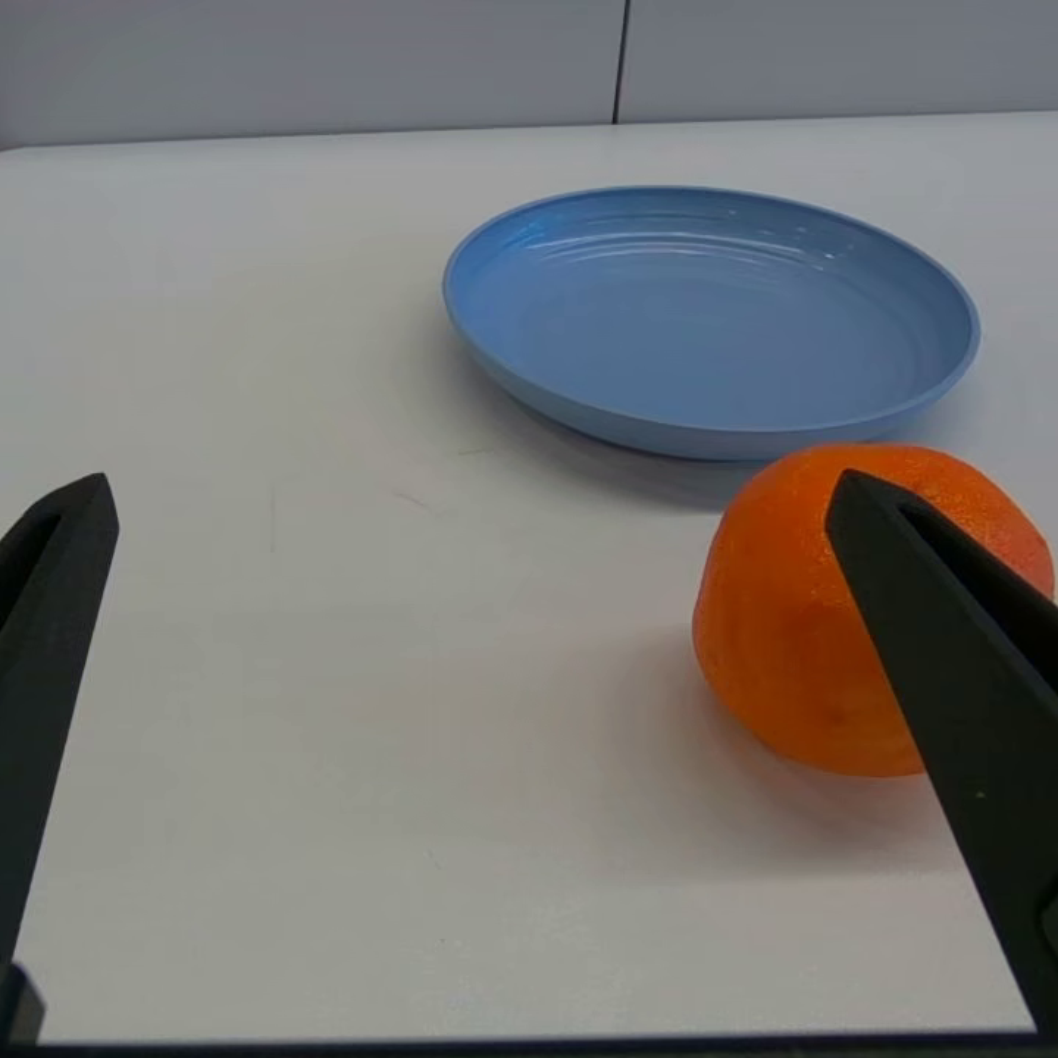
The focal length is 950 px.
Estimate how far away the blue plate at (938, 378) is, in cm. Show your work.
True size ≈ 19.2 cm
Edges: (447, 312), (978, 337)
Size in the image = √((978 - 447)² + (337 - 312)²) = 532 px
Distance = focal length · true size / size in the image = 950 · 19.2 / 532 = 34.3 cm
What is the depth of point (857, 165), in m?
0.533
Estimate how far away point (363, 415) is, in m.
0.359
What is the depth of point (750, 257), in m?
0.426
